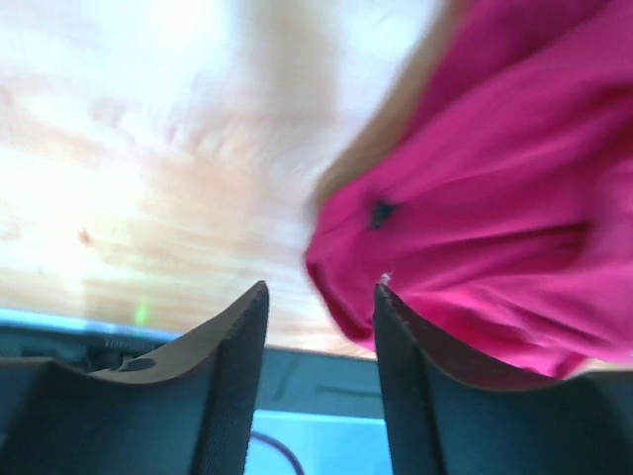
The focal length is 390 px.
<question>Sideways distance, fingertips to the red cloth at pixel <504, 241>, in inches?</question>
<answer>Around 3.1 inches right.</answer>
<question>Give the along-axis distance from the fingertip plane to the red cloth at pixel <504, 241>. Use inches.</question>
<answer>1.0 inches more.</answer>
